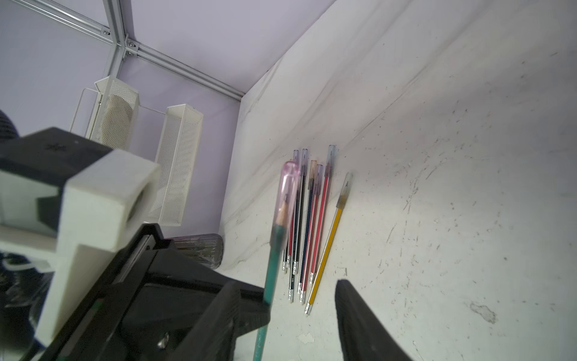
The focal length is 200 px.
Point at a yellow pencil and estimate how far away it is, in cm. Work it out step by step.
Position in the image: (345, 189)
Endpoints: (307, 314), (351, 172)
Span in the image = √((351 − 307)² + (314 − 172)²) = 149 px
Real span ≈ 19.6 cm
Distance from the camera = focal length × real span ÷ span in the image = 200 × 19.6 ÷ 149 = 26.3 cm
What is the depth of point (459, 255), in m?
0.167
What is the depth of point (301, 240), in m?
0.336
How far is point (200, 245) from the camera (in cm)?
61.5
